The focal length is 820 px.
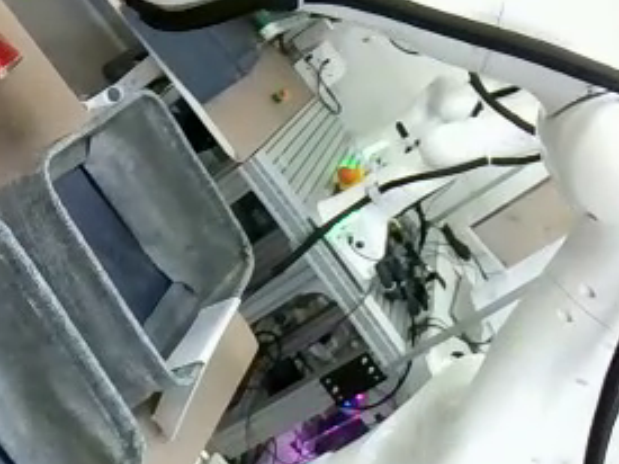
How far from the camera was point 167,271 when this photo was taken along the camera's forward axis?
0.880m

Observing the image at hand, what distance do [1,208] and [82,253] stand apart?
0.250 feet

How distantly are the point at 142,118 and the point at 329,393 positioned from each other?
136.8 centimetres

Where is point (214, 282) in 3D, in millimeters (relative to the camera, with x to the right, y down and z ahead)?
(-103, 55, 891)

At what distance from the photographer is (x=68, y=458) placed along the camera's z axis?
0.561 m

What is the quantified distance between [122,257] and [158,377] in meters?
0.223

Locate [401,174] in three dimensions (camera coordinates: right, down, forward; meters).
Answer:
(0.212, -0.134, 1.866)

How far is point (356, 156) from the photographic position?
2.455 metres

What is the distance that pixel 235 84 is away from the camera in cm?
200.7

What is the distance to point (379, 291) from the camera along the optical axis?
2034mm

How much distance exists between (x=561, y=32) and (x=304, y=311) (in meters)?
1.629

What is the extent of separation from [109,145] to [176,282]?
0.546ft

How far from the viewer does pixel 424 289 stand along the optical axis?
2.225 meters

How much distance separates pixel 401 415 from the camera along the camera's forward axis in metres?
0.837

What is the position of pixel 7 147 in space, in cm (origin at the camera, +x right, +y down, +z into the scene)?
(-29.5, -9.0, 77.1)

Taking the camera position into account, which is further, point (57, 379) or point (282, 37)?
point (282, 37)

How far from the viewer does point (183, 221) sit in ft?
2.911

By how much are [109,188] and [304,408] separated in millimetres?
1369

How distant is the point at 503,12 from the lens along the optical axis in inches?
21.90
